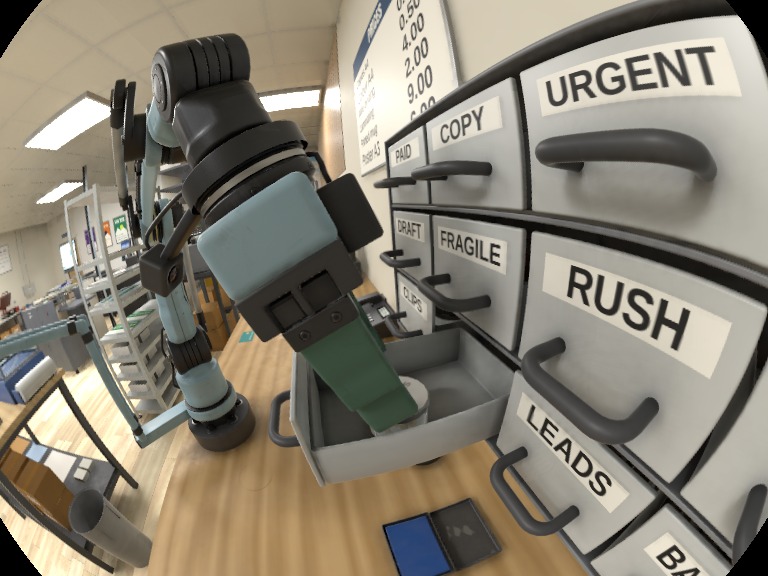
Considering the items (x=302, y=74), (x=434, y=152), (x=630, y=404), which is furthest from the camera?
(x=302, y=74)

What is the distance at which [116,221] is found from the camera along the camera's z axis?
3.968 meters

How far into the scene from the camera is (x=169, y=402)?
1.546 metres

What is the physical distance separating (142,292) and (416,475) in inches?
86.90

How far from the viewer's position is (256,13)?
3.287ft

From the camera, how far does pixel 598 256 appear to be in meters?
0.076

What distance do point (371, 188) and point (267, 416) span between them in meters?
0.951

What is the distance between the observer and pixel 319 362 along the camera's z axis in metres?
0.110

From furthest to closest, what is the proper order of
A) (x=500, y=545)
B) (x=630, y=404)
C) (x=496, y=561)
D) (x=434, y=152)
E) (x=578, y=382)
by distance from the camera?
(x=500, y=545) → (x=496, y=561) → (x=434, y=152) → (x=578, y=382) → (x=630, y=404)

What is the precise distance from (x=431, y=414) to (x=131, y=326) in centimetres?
226.4

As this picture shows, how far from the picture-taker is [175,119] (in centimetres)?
8.5

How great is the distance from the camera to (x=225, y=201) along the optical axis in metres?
0.094

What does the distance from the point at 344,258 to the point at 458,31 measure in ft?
1.627

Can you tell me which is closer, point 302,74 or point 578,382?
point 578,382

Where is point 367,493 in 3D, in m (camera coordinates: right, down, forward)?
(-0.027, 0.337, 0.352)

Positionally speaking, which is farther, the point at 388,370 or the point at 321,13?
the point at 321,13

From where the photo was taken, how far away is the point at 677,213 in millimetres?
42

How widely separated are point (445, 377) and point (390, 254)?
0.145 m

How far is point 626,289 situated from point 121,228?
7538mm

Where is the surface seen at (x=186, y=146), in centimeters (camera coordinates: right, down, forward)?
(-9.5, -6.8, 9.2)

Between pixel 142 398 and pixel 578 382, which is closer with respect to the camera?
pixel 578 382

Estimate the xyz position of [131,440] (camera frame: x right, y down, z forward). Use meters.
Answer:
(-1.931, 1.166, 1.165)

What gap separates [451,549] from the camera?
0.240m
